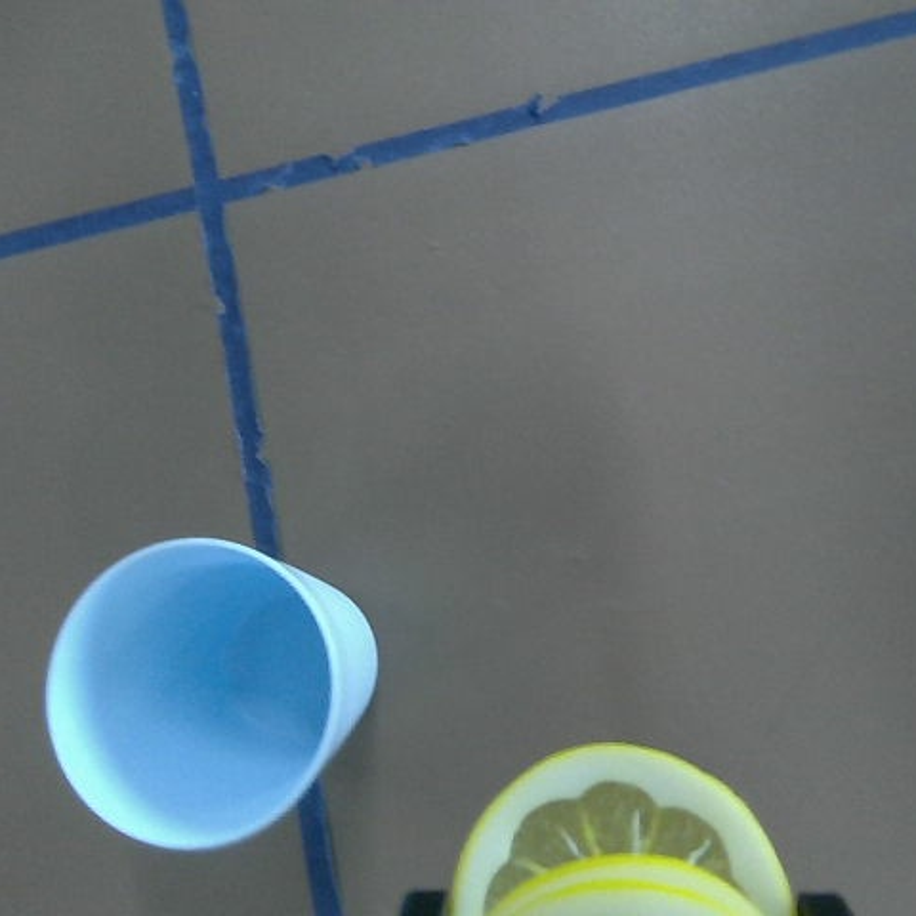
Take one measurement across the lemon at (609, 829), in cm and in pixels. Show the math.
Real size ~ 4.6 cm
Edges: (474, 829), (760, 829)
Size in pixels = 760 - 474 = 286 px
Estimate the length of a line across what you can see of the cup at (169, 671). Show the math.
Real size ~ 7.8 cm
Edges: (72, 606), (320, 771)
Size in pixels = sqrt((320 - 72)**2 + (771 - 606)**2) = 298 px
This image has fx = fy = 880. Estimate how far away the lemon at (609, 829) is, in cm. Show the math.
Depth = focal length * real size / size in pixels = 880 * 4.6 / 286 = 14.2 cm
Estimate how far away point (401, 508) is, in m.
0.313
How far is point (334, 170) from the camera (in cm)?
33.4
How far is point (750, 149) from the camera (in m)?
0.324
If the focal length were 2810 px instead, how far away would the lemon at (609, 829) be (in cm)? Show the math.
Depth = focal length * real size / size in pixels = 2810 * 4.6 / 286 = 45.2 cm
